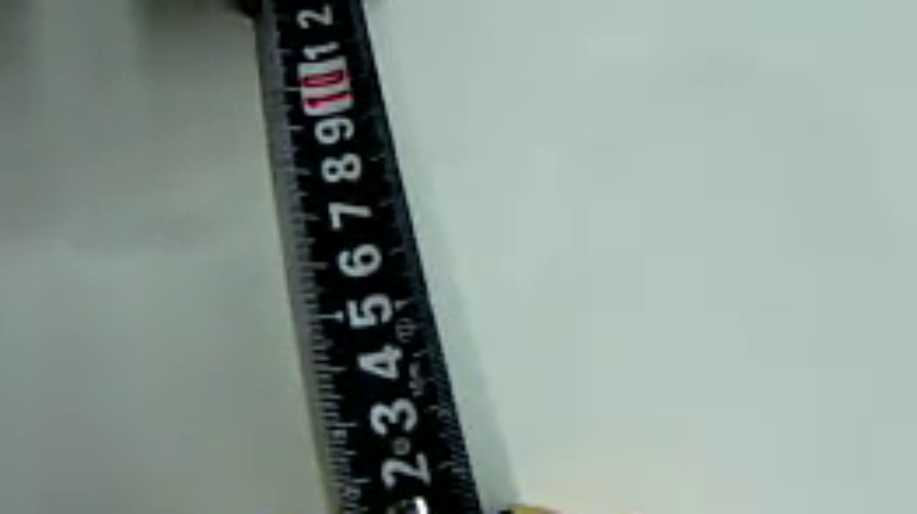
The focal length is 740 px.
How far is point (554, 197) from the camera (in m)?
0.155
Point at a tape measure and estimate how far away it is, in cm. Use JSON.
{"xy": [379, 389], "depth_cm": 12.2}
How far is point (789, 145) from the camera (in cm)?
15.8
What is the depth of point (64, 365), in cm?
14.1
